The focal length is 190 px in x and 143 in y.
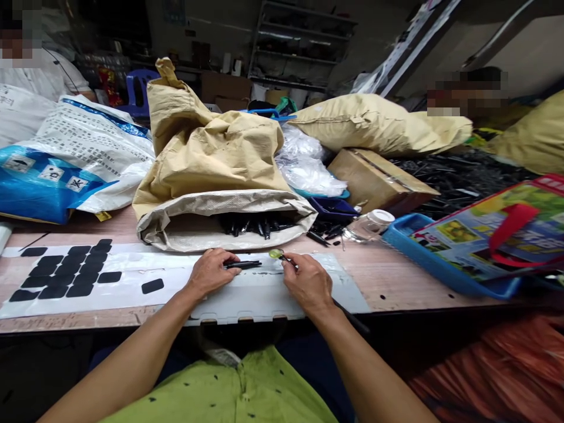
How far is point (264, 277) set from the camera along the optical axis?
417 millimetres

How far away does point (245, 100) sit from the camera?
112.08 inches

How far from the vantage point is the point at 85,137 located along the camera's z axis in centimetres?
40.1

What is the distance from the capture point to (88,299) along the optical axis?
10.45 inches

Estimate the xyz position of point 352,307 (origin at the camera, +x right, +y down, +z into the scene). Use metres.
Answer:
(0.141, 0.268, 0.436)

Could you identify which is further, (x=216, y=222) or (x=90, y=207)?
(x=216, y=222)

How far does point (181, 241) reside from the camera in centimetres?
39.7

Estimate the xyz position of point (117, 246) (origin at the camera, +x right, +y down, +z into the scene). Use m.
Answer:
(-0.377, 0.108, 0.352)

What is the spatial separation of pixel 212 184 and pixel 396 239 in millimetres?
545

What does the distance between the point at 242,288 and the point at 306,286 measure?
13.6cm

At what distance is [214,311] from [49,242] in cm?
42.5

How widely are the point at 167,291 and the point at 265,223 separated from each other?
1.020 feet

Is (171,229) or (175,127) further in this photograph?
(171,229)

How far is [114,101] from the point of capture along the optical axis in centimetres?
198.8

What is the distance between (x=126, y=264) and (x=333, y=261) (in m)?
0.49

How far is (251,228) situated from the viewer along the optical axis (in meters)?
0.51

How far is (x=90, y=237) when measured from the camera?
350mm

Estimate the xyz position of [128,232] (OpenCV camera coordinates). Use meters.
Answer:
(-0.385, 0.074, 0.394)

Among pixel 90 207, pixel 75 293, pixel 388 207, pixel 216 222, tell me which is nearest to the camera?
pixel 75 293

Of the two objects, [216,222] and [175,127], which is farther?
[216,222]

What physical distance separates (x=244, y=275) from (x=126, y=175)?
1.721 ft

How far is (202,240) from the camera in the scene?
1.368 ft

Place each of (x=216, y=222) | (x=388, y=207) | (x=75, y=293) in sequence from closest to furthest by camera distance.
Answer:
(x=75, y=293) → (x=216, y=222) → (x=388, y=207)
